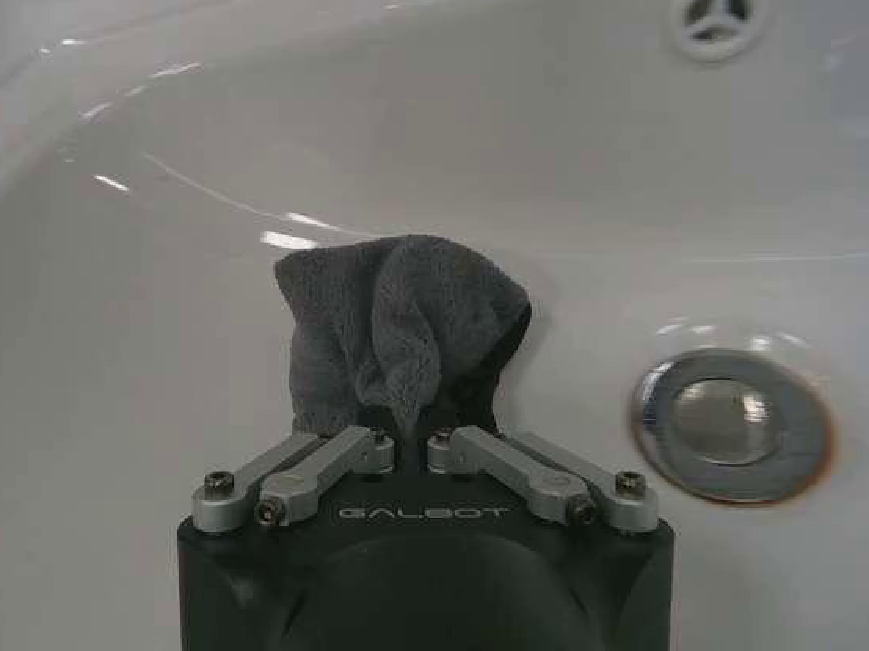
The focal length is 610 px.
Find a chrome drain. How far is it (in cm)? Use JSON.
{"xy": [730, 427], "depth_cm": 20.8}
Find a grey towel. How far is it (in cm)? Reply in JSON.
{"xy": [402, 317], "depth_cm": 19.2}
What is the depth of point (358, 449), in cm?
14.7
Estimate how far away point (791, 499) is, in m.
0.19
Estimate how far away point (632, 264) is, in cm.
24.3
